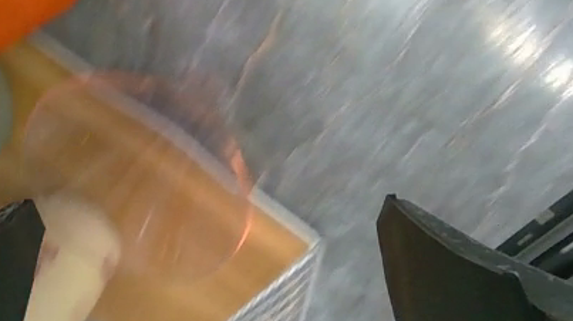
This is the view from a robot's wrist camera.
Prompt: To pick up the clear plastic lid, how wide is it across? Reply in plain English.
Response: The clear plastic lid measures 0.155 m across.

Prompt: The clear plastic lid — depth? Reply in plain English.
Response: The estimated depth of the clear plastic lid from the camera is 0.383 m.

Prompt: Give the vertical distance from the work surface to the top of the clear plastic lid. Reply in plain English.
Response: The top of the clear plastic lid is 0.015 m above the work surface.

